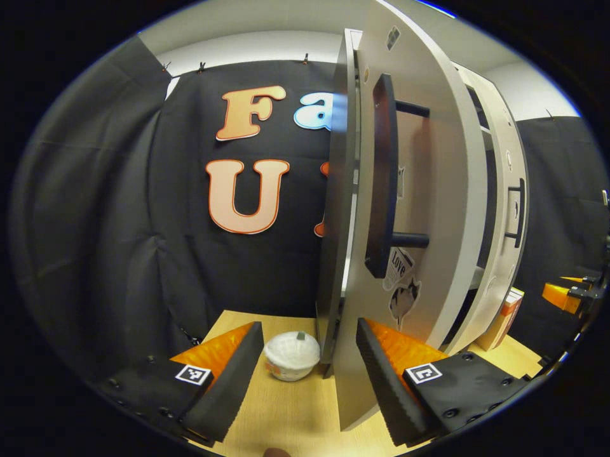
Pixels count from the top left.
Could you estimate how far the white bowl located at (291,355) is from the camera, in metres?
0.361
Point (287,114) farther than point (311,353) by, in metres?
0.286
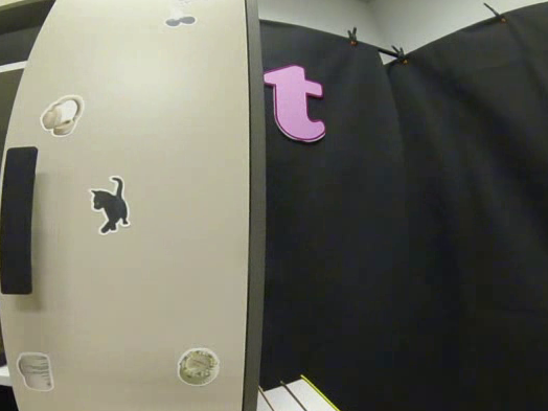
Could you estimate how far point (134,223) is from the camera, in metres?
0.290
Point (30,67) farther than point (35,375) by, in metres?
0.053
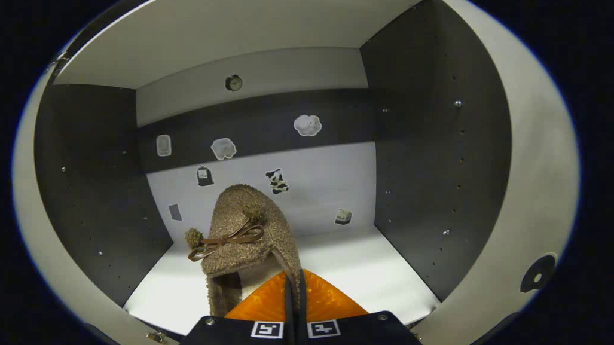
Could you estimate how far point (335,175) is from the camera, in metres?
0.376
